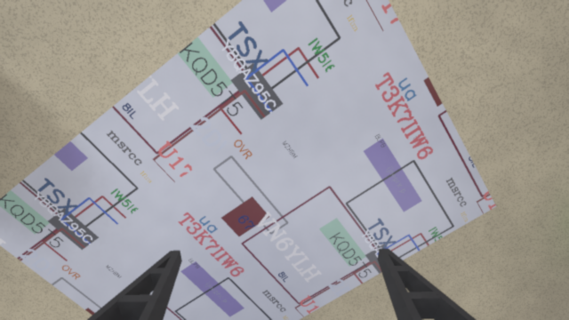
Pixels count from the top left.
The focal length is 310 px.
The lateral correction needed for the sheet of paper located at [254, 169] is to the left.
Measured from the fingertips, the surface at [271, 129] is 8.0 centimeters away.
The surface at [448, 172] is positioned to the gripper's right.
The gap from the gripper tips to the surface at [238, 108] is around 9.1 centimeters.
The up/down offset of the sheet of paper located at [254, 169] from the tool axis, in the gripper's frame, is 0.9 centimeters up.
